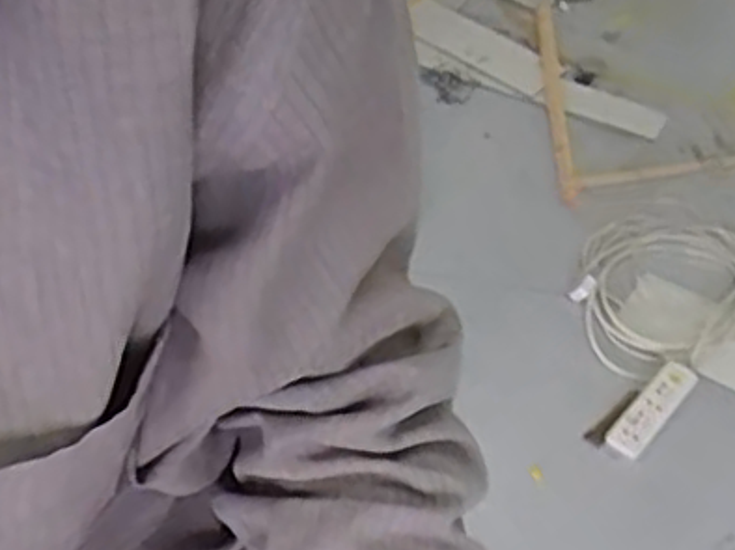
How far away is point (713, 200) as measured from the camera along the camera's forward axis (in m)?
1.99

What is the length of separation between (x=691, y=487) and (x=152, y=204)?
4.744 feet

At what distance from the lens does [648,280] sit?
179.9 cm

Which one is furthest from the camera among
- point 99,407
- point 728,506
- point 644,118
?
point 644,118

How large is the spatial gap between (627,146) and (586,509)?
0.90 meters

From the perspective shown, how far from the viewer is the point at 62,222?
22.5 centimetres

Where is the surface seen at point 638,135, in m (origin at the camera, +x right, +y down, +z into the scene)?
(0.539, -0.277, 2.102)

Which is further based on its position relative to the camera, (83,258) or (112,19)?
(83,258)

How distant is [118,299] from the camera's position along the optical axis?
233 mm

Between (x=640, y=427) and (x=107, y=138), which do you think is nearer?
(x=107, y=138)

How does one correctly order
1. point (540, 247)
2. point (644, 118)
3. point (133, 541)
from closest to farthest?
point (133, 541) → point (540, 247) → point (644, 118)

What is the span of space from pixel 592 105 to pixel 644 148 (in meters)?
0.14

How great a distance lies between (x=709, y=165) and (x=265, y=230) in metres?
1.94

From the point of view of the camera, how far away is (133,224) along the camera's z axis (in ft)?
0.73

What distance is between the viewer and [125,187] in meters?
0.22

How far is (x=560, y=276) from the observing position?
179.9 centimetres

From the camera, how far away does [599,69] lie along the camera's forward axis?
222.0 cm

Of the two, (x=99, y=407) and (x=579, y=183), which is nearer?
(x=99, y=407)

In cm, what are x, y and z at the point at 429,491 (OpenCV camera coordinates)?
(2.3, 7.9, 38.0)

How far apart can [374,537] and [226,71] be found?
0.662ft

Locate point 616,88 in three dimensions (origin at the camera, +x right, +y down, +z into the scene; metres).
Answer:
(0.506, -0.378, 2.154)

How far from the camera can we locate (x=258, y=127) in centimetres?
23.3
